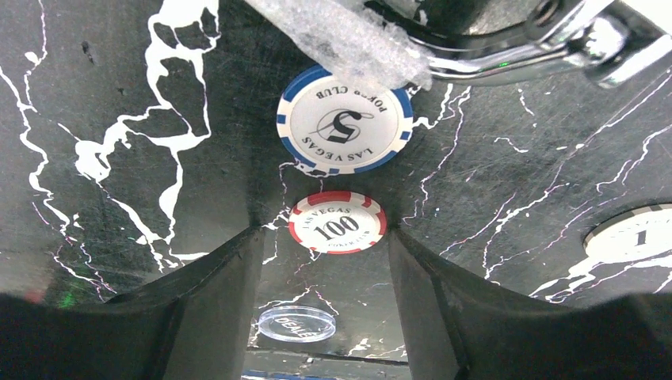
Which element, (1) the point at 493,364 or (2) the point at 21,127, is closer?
(1) the point at 493,364

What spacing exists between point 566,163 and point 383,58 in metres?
0.083

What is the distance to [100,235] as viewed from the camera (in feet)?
0.501

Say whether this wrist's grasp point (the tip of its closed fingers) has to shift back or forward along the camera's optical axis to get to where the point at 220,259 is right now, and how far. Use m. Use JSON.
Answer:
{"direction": "back", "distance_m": 0.046}

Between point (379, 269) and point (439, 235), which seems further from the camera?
point (379, 269)

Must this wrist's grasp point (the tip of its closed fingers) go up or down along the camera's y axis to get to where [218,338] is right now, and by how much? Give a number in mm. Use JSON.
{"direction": "down", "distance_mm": 22}

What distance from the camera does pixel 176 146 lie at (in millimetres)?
112

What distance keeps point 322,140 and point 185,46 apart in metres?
0.045

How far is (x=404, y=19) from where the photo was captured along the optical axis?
0.074 metres

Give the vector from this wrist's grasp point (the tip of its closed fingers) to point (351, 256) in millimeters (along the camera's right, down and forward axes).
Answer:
(13, 12, 13)

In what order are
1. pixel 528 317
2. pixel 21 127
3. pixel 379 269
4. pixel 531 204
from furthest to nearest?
pixel 379 269 > pixel 531 204 > pixel 21 127 > pixel 528 317

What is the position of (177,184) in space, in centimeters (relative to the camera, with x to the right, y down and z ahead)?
(-5.6, -0.3, 12.6)

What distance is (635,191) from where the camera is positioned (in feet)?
0.412

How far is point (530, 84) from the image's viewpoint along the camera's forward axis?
93 millimetres

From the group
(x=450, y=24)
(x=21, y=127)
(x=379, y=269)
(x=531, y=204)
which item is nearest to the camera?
(x=450, y=24)

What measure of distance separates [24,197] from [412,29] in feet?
0.509

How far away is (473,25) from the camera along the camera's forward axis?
0.081 metres

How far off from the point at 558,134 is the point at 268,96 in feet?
0.296

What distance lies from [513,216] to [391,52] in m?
0.098

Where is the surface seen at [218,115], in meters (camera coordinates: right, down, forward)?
(-0.033, -0.023, 0.102)

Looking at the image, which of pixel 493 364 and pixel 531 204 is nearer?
pixel 493 364

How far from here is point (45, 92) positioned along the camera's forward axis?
9.7 cm

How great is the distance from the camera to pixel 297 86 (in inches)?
3.60

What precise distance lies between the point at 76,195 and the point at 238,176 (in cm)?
6.7

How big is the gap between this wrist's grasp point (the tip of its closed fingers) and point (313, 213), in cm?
1.9

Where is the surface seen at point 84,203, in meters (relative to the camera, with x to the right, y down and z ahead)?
(-0.098, 0.004, 0.136)

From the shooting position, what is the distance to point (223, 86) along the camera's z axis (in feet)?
0.312
